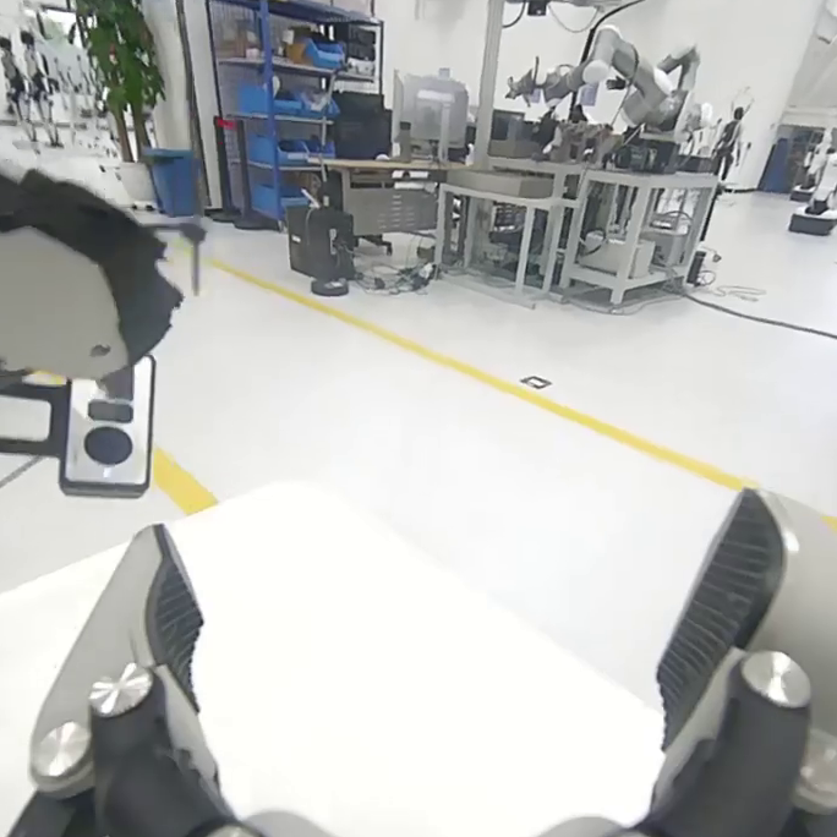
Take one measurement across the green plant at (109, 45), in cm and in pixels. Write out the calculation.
Real size: about 51.6 cm
Endpoints: (85, 51), (152, 35)
Size in pixels = sqrt((152 - 85)^2 + (51 - 35)^2) = 69 px
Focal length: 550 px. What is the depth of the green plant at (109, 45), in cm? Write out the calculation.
Distance from the camera = focal length * real size / size in pixels = 550 * 51.6 / 69 = 411.3 cm
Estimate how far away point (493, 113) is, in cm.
396.2
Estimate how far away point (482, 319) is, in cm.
330.9
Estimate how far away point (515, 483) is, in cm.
188.5
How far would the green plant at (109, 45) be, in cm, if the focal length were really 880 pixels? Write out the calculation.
Distance from the camera = focal length * real size / size in pixels = 880 * 51.6 / 69 = 658.1 cm
